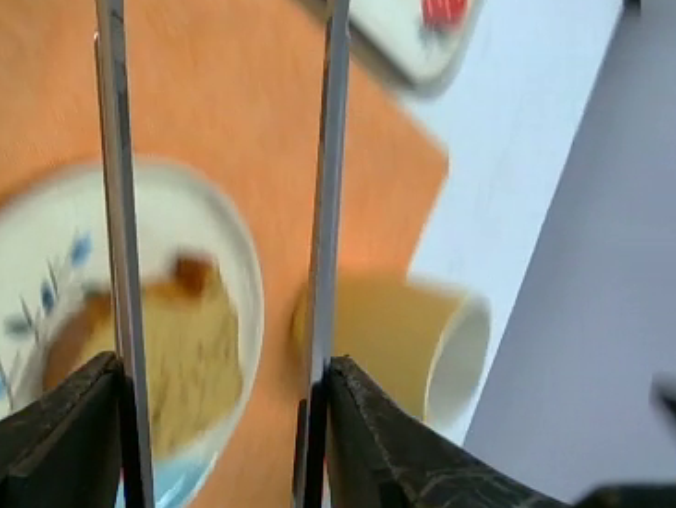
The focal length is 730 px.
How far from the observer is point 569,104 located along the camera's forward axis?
0.780m

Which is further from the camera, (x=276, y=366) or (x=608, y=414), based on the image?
(x=608, y=414)

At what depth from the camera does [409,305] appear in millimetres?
418

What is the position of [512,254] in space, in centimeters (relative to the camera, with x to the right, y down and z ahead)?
(17.5, 0.1, 76.3)

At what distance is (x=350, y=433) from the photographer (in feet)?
0.355

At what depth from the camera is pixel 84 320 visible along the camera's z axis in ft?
1.015

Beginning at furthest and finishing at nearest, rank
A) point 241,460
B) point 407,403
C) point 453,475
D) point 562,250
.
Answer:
1. point 562,250
2. point 241,460
3. point 407,403
4. point 453,475

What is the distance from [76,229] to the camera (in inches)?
11.59

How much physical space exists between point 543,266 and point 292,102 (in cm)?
54.5

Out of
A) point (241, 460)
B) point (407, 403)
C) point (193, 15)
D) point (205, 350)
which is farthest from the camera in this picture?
point (241, 460)

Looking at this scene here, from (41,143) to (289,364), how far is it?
0.776ft

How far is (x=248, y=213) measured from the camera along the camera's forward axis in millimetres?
392

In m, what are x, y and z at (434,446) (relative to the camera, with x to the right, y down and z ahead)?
(0.013, 0.025, 0.096)

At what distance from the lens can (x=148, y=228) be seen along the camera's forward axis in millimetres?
327

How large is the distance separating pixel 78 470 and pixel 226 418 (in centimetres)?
27.5

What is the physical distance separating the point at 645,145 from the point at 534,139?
0.208 metres

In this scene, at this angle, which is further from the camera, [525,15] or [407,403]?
[525,15]

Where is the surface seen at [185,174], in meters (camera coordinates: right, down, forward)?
(-0.071, -0.037, 0.335)

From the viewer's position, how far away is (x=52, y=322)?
0.970 feet

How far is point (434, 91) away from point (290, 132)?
0.170 m

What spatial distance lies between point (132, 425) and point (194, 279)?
20.6cm

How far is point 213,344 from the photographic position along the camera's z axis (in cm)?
35.1

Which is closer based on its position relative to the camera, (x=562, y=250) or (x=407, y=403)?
(x=407, y=403)
